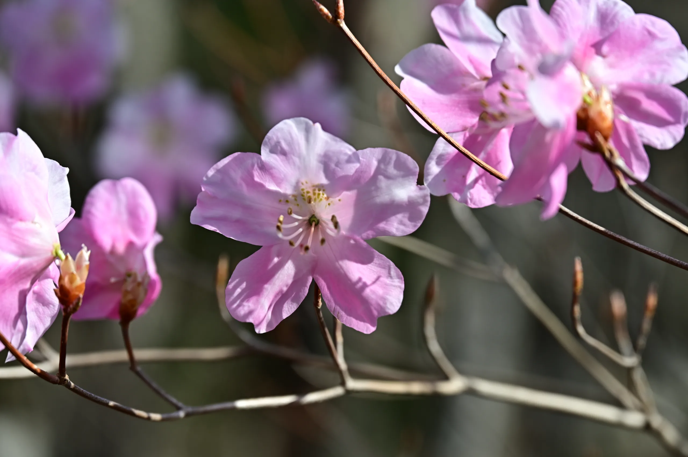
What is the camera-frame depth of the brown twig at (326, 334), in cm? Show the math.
Edge pixels: (315, 283), (347, 388)
Real span parallel to the image plane: about 2.6 cm
Span in the image = sqrt((347 - 315)^2 + (388 - 283)^2) = 110 px
Focal length: about 2480 px
Distance = focal length * real span / span in the image = 2480 * 2.6 / 110 = 58.6 cm
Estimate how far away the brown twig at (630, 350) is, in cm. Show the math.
Edge pixels: (651, 285), (650, 413)
Real span parallel to the image plane: about 3.2 cm
Span in the image = sqrt((651 - 650)^2 + (413 - 285)^2) = 128 px
Distance = focal length * real span / span in the image = 2480 * 3.2 / 128 = 62.0 cm
